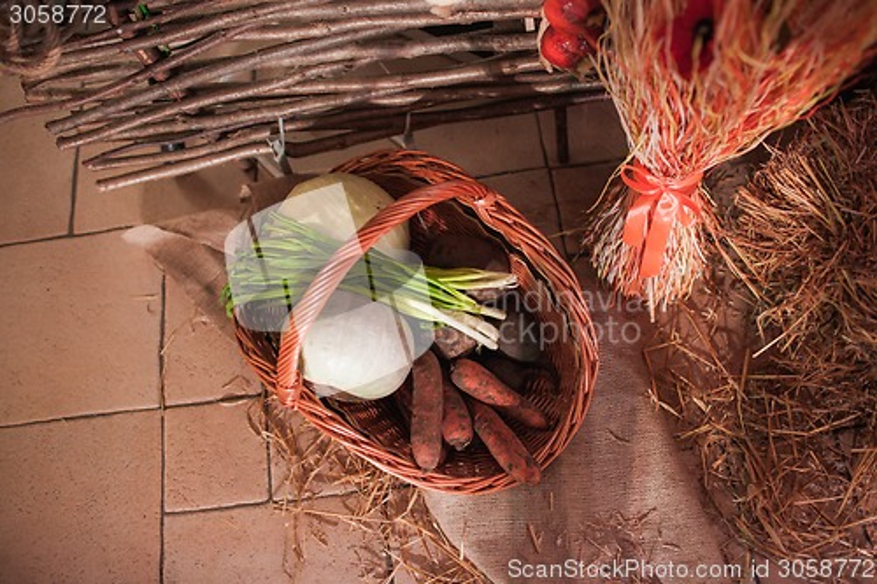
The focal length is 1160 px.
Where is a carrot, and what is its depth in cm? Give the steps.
Location: (427, 411)
Edge pixels: (427, 351), (427, 469)
Size in the image = 469 - 351 = 118 px
True size ≈ 15.3 cm
Depth = focal length × true size / size in the image = 1160 × 15.3 / 118 = 150.4 cm
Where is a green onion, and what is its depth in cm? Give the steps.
Location: (370, 279)
Edge pixels: (234, 258), (504, 314)
Size in the image = √((504 - 234)² + (314 - 258)²) = 276 px
True size ≈ 36.7 cm
Depth = focal length × true size / size in the image = 1160 × 36.7 / 276 = 154.2 cm
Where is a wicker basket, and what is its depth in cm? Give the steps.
Location: (532, 274)
Edge pixels: (420, 484), (458, 169)
Size in the image = √((458 - 420)² + (484 - 169)²) = 317 px
True size ≈ 41.8 cm
Depth = focal length × true size / size in the image = 1160 × 41.8 / 317 = 153.0 cm
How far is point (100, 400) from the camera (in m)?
1.791
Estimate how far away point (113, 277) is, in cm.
187.9
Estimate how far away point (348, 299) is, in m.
1.526
